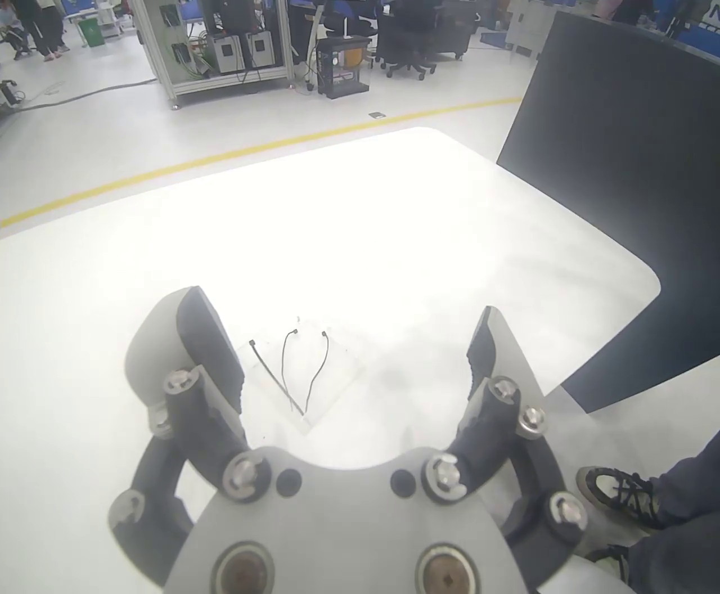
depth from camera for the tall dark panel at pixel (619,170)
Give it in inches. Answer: 21.4 inches
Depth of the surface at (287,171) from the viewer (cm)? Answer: 52.1 centimetres
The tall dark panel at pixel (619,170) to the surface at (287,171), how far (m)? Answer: 0.717 metres
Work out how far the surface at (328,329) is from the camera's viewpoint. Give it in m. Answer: 0.311 metres
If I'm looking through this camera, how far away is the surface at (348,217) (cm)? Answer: 43.8 centimetres
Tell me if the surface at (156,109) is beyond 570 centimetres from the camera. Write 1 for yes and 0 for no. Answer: 0
